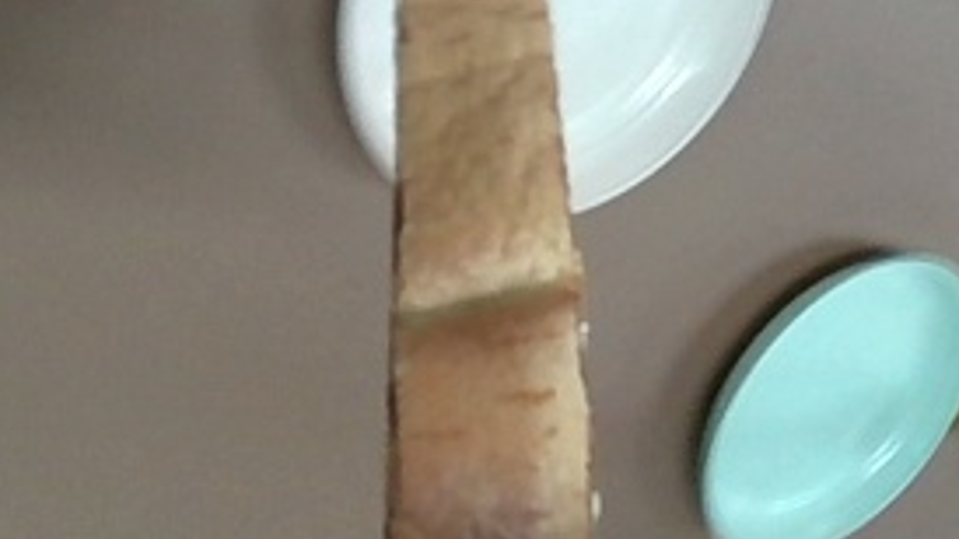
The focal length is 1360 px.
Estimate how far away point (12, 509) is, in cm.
53.1
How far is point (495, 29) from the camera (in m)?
0.15
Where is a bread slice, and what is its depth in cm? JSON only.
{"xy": [488, 530], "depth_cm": 11.6}
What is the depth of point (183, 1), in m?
0.48
